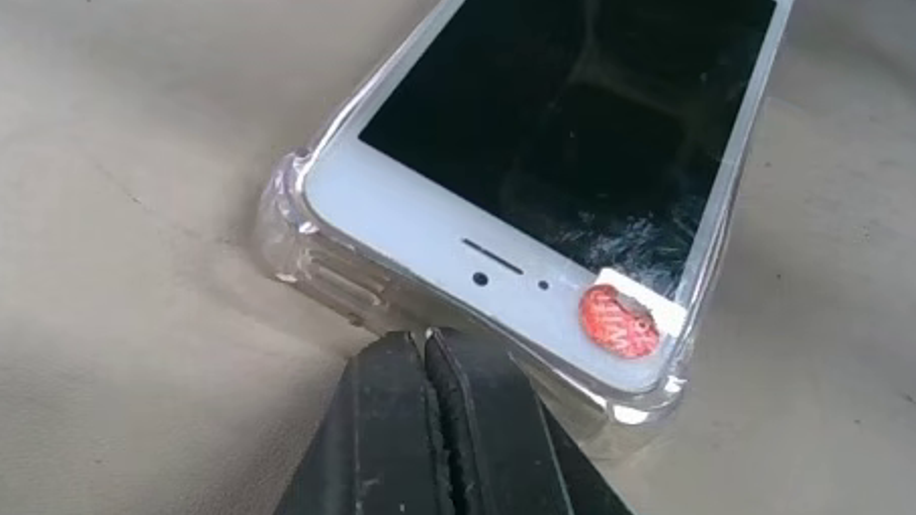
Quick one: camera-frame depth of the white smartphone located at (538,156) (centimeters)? 12.1 cm
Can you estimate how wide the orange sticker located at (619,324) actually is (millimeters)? 12 mm
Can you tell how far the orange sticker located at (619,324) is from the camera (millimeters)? 108 mm
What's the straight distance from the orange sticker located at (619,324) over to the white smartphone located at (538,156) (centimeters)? 3.0 cm
